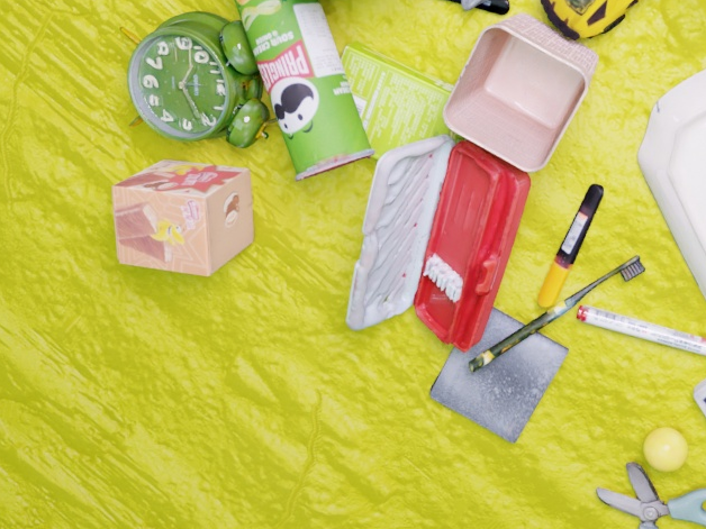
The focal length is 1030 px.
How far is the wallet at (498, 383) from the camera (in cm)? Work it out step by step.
Edges: (523, 324), (469, 420)
Actual span ≈ 10.3 cm
Span in the image = sqrt((523 - 469)^2 + (420 - 324)^2) = 110 px
Distance from the camera = focal length * actual span / span in the image = 1030 * 10.3 / 110 = 96.4 cm
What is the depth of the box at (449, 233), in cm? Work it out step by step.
Edges: (474, 144), (420, 320)
Actual span ≈ 15.7 cm
Span in the image = sqrt((474 - 420)^2 + (320 - 144)^2) = 184 px
Distance from the camera = focal length * actual span / span in the image = 1030 * 15.7 / 184 = 87.9 cm
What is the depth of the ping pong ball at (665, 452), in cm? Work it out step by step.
Edges: (642, 449), (688, 449)
Actual span ≈ 4.2 cm
Span in the image = 688 - 642 = 46 px
Distance from the camera = focal length * actual span / span in the image = 1030 * 4.2 / 46 = 94.0 cm
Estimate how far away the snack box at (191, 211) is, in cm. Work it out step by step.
Edges: (113, 218), (253, 218)
Actual span ≈ 13.0 cm
Span in the image = 253 - 113 = 140 px
Distance from the camera = focal length * actual span / span in the image = 1030 * 13.0 / 140 = 95.6 cm
